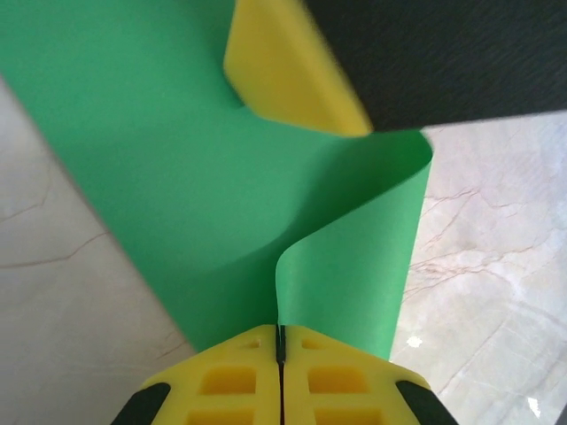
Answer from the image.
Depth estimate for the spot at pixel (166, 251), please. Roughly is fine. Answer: 8 cm
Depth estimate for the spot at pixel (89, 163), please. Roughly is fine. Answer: 7 cm
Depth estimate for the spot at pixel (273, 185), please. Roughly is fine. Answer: 10 cm
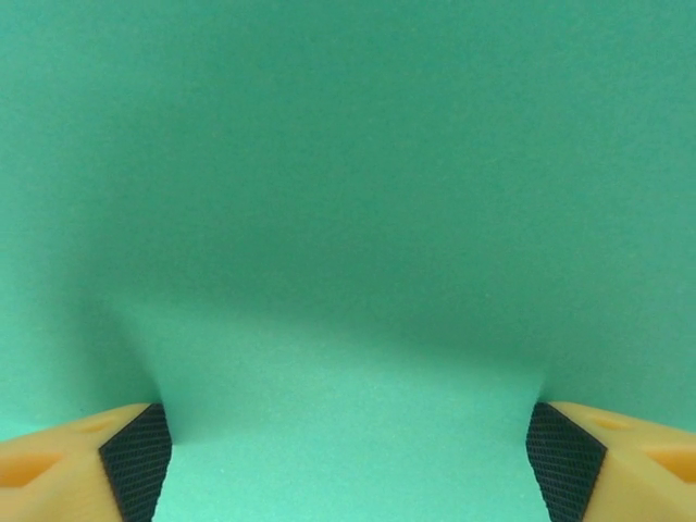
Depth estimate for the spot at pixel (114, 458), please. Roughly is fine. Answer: 7 cm
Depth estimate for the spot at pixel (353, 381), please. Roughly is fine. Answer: 9 cm
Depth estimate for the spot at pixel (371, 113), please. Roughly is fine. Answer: 6 cm
